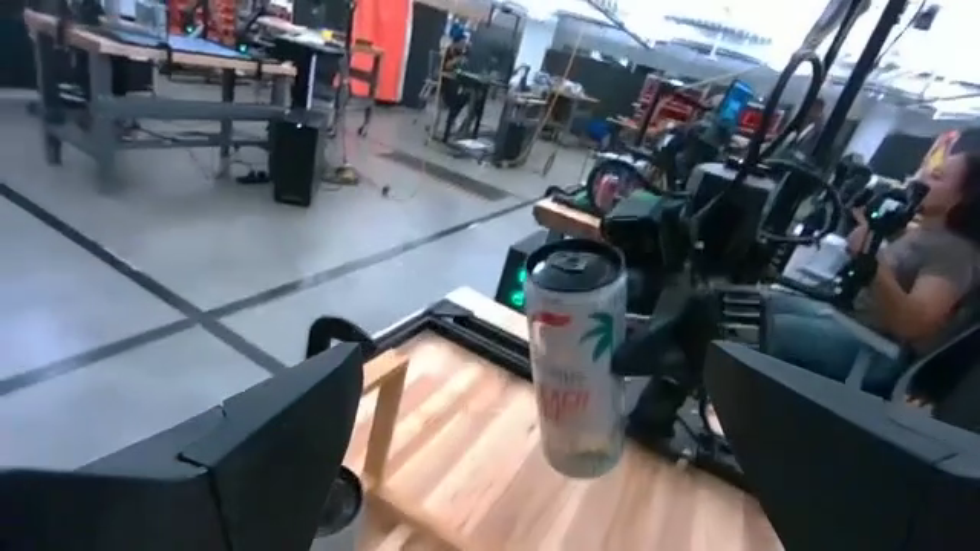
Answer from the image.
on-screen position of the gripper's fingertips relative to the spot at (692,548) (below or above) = above
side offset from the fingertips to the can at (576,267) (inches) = right 1.4
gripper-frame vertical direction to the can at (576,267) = down
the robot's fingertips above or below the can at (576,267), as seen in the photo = below
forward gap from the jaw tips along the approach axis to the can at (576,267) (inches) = 6.5
